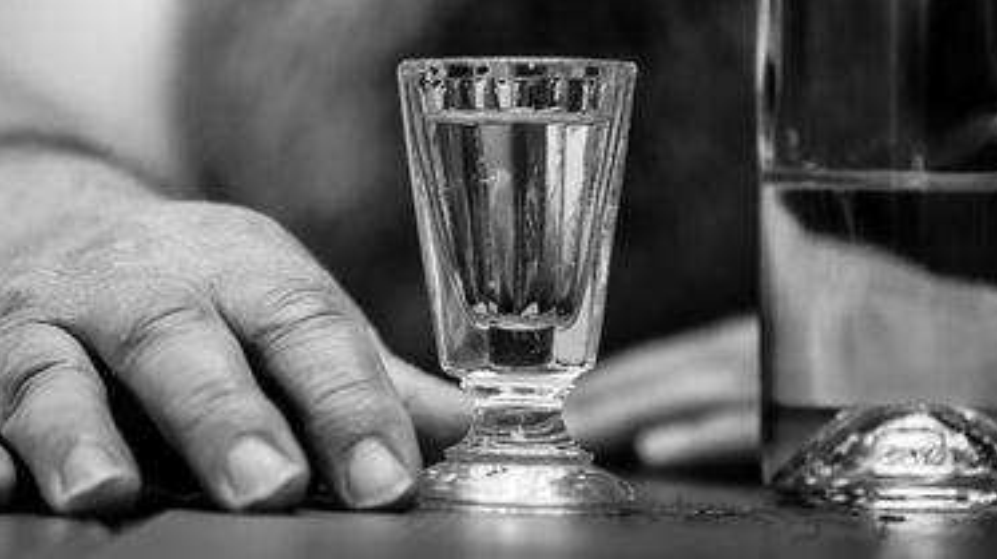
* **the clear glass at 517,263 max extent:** 10 cm
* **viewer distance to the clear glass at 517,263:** 69 cm
